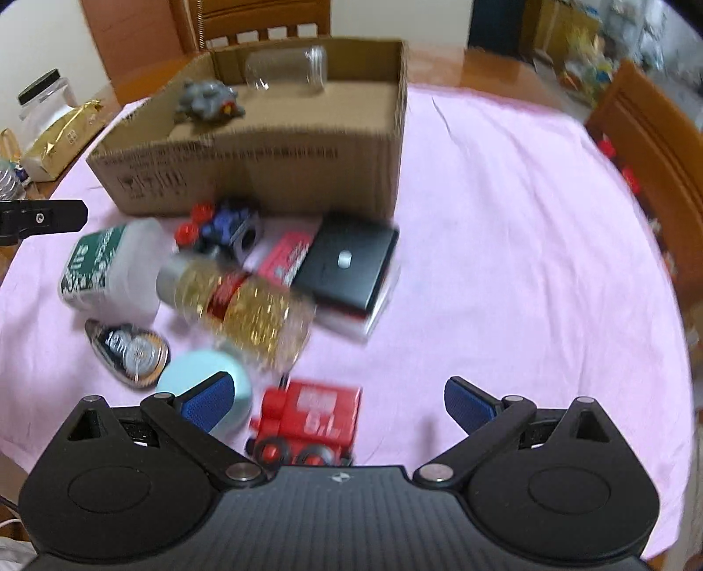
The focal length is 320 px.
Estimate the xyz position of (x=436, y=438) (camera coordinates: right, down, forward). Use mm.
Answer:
(53, 75, 163)

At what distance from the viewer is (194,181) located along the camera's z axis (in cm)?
21.2

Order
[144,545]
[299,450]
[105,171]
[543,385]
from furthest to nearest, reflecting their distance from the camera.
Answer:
[105,171] > [543,385] > [299,450] > [144,545]

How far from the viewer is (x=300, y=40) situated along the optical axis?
0.974 ft

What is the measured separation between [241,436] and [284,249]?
4.80 inches

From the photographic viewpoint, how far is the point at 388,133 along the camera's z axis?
0.547ft

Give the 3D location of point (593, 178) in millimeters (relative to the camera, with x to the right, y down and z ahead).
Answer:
(277, -134, 258)

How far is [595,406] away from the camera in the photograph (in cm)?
7.1

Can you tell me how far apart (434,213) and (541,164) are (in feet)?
0.50

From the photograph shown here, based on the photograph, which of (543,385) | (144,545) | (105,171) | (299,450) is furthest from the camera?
(105,171)

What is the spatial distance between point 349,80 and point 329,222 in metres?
0.26

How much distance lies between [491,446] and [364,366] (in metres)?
0.12

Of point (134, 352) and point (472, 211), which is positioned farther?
point (472, 211)

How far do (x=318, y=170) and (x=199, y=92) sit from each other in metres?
0.20

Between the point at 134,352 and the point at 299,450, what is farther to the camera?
the point at 134,352

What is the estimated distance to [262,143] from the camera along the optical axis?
0.588 feet

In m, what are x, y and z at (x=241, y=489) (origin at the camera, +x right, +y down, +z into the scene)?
(-0.019, 0.036, 0.053)

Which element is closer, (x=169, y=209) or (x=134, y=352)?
(x=134, y=352)

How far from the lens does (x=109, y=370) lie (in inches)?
7.35

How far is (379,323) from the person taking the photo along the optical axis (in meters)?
0.20

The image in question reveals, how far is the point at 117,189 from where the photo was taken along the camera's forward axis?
0.22 metres

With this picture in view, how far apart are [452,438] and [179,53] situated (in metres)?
2.48

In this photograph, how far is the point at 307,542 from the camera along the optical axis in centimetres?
3.9
